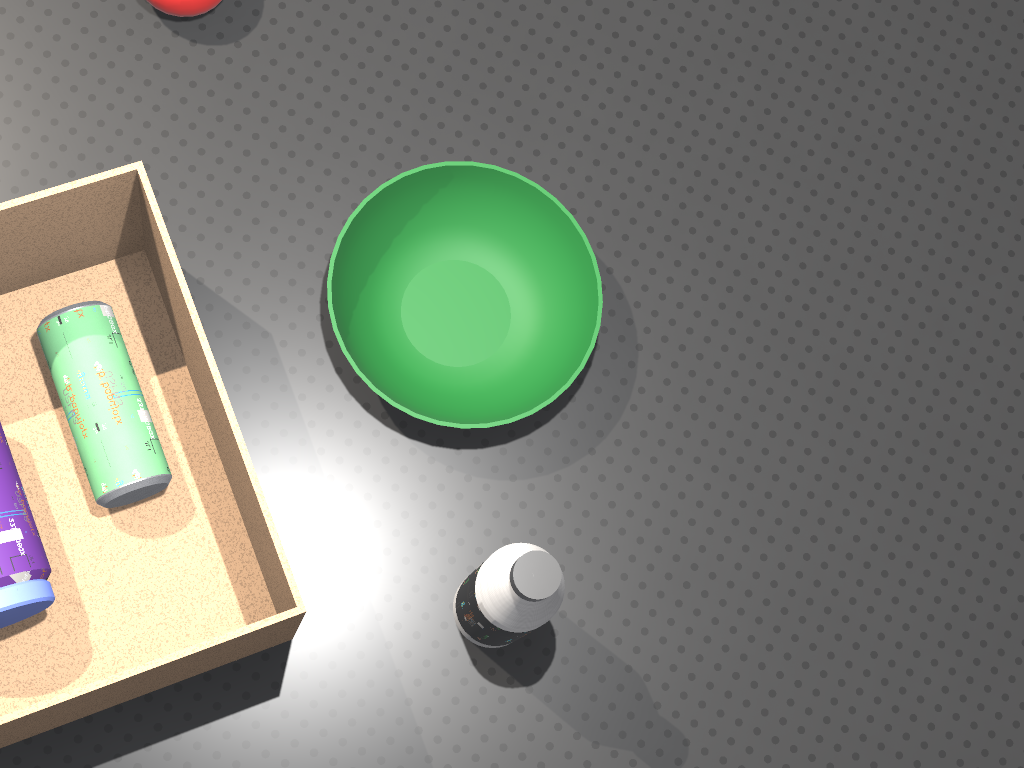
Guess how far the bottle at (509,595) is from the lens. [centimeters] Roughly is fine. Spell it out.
One hundred thirteen centimetres
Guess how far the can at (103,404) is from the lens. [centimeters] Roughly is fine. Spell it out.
One hundred twenty-one centimetres
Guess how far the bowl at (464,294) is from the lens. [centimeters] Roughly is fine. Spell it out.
One hundred thirty-three centimetres
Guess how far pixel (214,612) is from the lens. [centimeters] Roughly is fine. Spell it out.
One hundred twenty-five centimetres
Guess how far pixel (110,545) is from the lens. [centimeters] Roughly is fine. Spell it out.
One hundred twenty-five centimetres
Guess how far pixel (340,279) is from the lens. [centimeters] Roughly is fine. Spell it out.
One hundred twenty-eight centimetres
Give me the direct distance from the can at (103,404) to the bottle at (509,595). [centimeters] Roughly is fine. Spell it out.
Thirty-one centimetres
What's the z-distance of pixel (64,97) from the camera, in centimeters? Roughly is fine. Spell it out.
One hundred thirty-two centimetres
